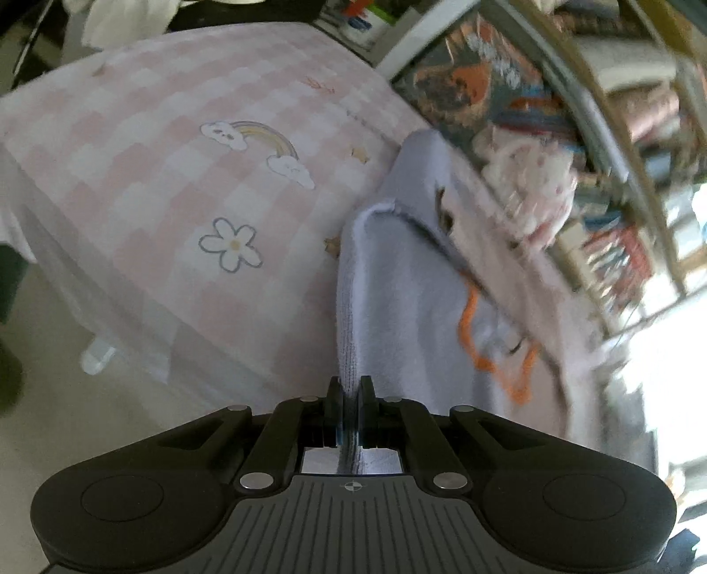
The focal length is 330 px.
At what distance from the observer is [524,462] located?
61 millimetres

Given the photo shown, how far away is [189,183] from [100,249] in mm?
75

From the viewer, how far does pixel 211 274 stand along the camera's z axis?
0.567 feet

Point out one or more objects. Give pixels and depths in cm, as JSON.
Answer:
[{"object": "tabletop", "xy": [146, 186], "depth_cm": 16.4}, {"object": "white flower", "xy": [231, 243], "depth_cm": 18.9}]

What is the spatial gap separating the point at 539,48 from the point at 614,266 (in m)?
0.570

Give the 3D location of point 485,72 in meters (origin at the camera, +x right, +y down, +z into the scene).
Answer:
(0.225, -0.400, 0.432)

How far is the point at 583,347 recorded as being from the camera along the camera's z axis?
0.603 meters

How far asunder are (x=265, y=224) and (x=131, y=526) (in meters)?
0.196

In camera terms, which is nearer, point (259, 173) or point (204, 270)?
point (204, 270)

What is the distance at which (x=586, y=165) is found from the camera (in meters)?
0.567

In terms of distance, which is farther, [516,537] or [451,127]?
[451,127]

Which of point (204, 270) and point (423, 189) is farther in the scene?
point (423, 189)

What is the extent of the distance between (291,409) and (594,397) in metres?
0.705

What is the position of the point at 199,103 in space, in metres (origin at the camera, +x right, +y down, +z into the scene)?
(-0.129, -0.167, 0.216)

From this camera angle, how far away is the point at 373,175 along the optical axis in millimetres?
319

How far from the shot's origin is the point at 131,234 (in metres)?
0.149

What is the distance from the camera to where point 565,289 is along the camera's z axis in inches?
26.23

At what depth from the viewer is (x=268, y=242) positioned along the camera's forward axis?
20.7 centimetres
